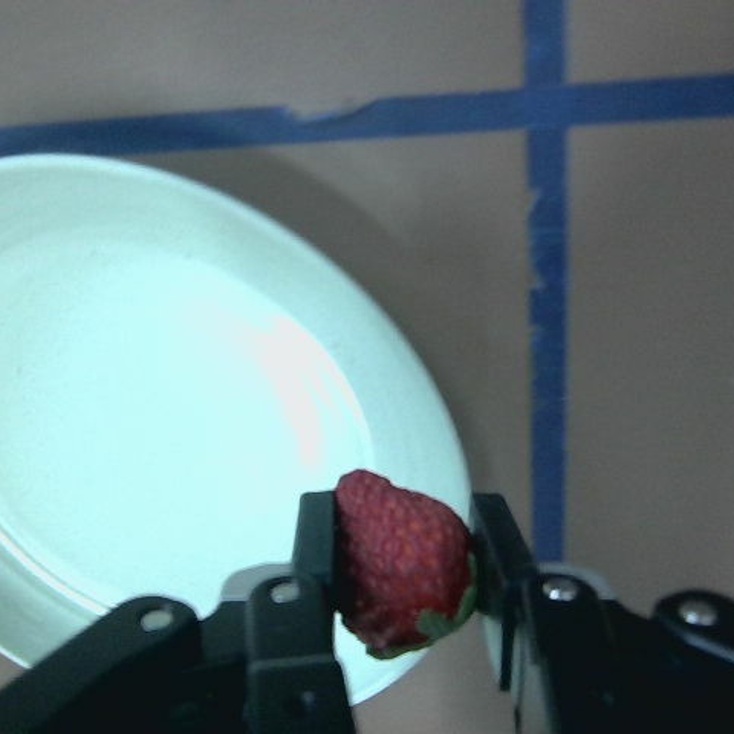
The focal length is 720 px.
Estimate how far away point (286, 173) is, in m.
0.187
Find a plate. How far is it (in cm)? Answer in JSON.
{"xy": [112, 370], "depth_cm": 21.8}
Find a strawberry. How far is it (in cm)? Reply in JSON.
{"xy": [404, 569], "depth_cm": 13.3}
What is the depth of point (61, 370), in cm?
22.2
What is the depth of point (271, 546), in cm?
23.5
